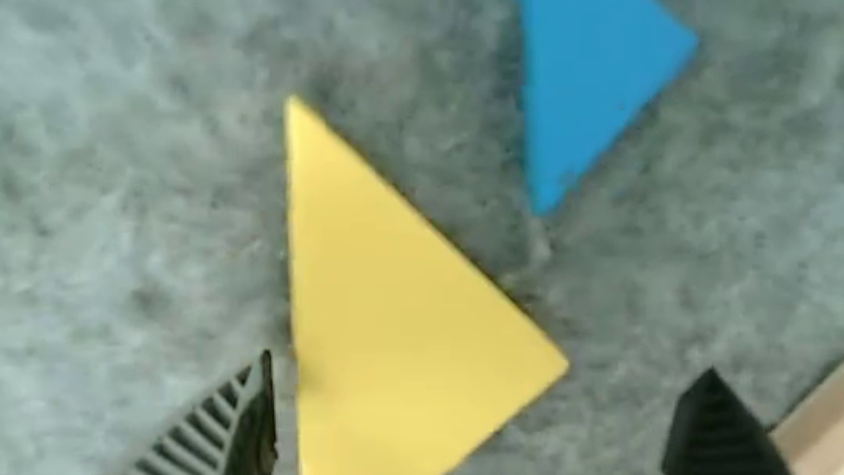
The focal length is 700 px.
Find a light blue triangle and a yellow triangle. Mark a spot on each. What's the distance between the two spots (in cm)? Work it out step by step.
Light blue triangle: pixel (584, 42), depth: about 11.1 cm
Yellow triangle: pixel (390, 349), depth: about 13.1 cm
Difference in the image plane: about 5.8 cm
Depth difference = 13.1 - 11.1 = 2.0 cm
Total distance = sqrt(difference in the image plane^2 + depth difference^2) = sqrt(5.8^2 + 2.0^2) = 6.1 cm
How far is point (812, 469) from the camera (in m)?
0.140
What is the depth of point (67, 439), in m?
0.136
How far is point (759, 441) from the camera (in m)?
0.097
